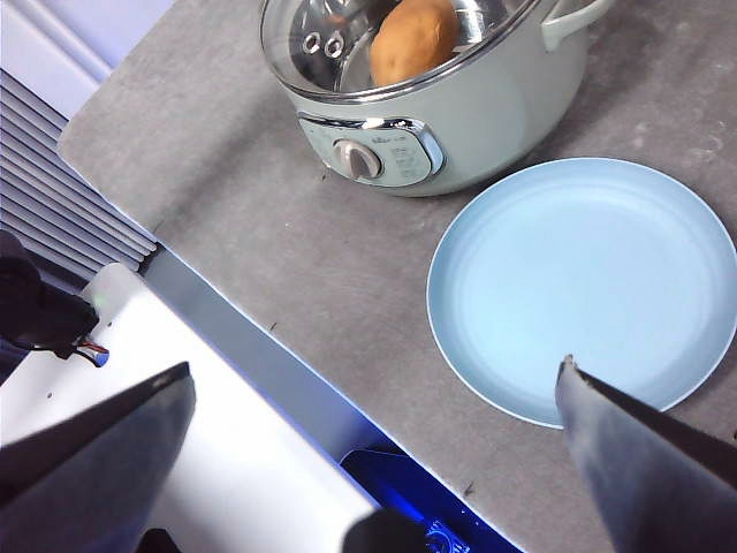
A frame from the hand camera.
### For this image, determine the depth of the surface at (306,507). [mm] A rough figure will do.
386 millimeters

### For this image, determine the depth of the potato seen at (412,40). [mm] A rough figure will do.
406 millimeters

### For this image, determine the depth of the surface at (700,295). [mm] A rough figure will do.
337 millimeters

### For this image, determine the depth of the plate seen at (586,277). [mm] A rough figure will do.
372 millimeters

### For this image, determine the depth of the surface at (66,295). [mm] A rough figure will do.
538 millimeters

